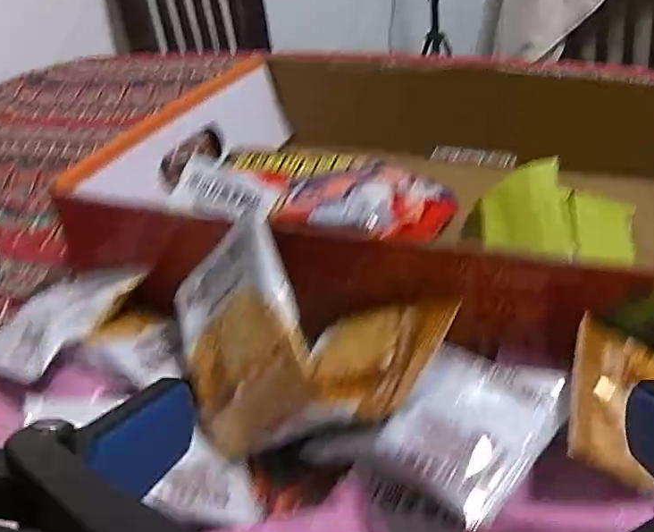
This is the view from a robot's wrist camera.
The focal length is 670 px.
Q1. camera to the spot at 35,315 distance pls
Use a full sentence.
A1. In camera coordinates, the spot at 35,315 has a depth of 10.9 in.

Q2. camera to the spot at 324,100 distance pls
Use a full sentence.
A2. In camera coordinates, the spot at 324,100 has a depth of 18.6 in.

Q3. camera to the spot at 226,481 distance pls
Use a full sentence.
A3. In camera coordinates, the spot at 226,481 has a depth of 9.2 in.

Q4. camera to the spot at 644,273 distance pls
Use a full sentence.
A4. In camera coordinates, the spot at 644,273 has a depth of 8.0 in.

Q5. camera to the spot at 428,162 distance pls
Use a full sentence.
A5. In camera coordinates, the spot at 428,162 has a depth of 17.9 in.

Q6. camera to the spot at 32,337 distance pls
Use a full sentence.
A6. In camera coordinates, the spot at 32,337 has a depth of 10.3 in.

